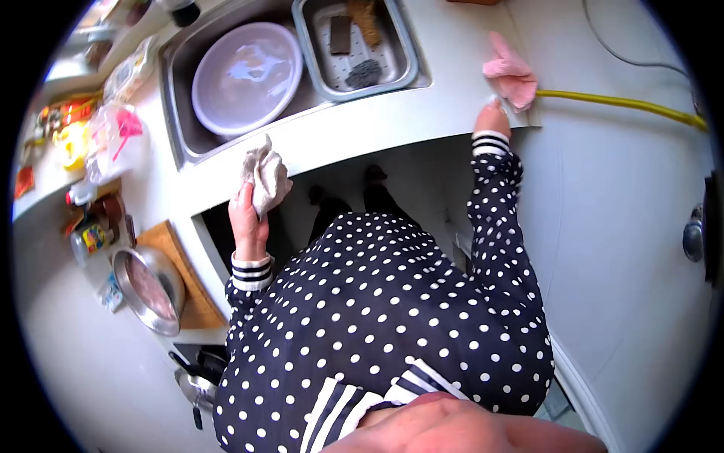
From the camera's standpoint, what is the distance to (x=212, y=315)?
0.537m

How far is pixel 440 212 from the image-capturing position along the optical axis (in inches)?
53.05

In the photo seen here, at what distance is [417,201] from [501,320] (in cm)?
116.7

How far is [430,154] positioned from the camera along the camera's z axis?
1.168 meters

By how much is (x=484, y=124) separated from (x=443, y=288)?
0.334 meters

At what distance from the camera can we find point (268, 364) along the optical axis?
189 mm

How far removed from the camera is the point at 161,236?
42.5cm

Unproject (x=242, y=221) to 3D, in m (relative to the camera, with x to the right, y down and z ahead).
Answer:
(-0.187, -0.014, 0.312)

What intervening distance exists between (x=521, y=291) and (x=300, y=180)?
4.353 feet

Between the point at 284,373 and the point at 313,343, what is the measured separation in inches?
1.73

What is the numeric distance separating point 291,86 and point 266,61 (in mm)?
181

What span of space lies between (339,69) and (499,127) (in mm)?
390

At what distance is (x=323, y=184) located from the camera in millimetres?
1271

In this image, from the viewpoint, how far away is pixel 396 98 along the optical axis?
0.419 metres

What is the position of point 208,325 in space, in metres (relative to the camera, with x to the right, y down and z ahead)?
(-0.487, 0.290, 0.545)

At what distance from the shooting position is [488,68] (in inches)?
13.37

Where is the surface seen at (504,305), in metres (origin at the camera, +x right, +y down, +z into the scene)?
(0.159, 0.086, 0.224)

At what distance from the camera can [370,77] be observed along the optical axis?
46.1 centimetres
